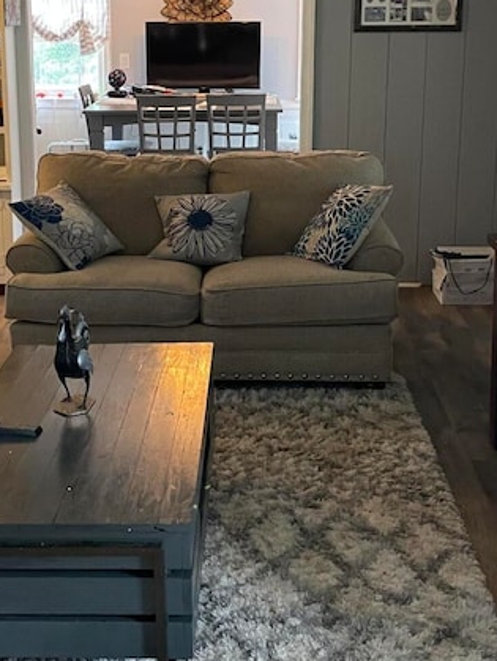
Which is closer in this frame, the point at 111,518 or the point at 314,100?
the point at 111,518

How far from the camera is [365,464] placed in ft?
11.4

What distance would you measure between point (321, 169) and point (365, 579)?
7.27 ft

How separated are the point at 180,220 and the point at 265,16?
5.62 metres

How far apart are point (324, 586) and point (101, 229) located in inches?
84.6

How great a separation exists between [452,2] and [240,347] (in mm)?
2559

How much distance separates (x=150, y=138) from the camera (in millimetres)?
7349

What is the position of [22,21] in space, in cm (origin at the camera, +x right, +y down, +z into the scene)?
(-129, -177, 552)

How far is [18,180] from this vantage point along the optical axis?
5.57m

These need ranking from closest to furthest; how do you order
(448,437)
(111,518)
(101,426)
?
(111,518)
(101,426)
(448,437)

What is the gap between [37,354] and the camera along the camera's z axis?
3.26 m

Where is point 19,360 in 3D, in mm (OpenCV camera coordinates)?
(-730, 94, 3202)

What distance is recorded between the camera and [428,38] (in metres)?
5.46

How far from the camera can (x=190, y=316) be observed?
405 centimetres

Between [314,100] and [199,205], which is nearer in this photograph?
[199,205]

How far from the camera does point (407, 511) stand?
3.18 meters

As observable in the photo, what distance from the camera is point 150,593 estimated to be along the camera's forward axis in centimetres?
228

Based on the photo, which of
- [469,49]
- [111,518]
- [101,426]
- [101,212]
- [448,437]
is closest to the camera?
[111,518]

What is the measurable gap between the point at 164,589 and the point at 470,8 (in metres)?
4.15

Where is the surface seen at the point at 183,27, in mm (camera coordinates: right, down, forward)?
(-593, -2794, 8996)

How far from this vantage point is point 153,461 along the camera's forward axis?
97.8 inches

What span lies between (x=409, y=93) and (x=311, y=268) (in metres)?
1.89
